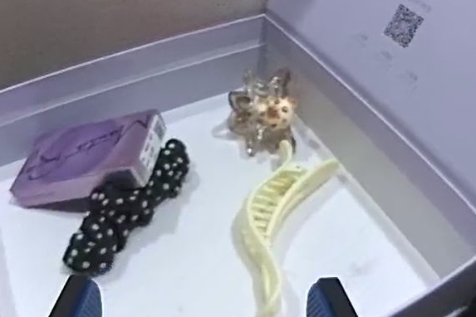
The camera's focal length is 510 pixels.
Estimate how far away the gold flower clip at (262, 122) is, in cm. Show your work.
Real span ≈ 5.0 cm
Edges: (256, 76), (266, 152)
Span in the image = √((266 − 256)² + (152 − 76)²) = 77 px
Depth = focal length × real span / span in the image = 510 × 5.0 / 77 = 33.1 cm
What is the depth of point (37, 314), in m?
0.244
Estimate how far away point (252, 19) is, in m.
0.339
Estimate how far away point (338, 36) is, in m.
0.283
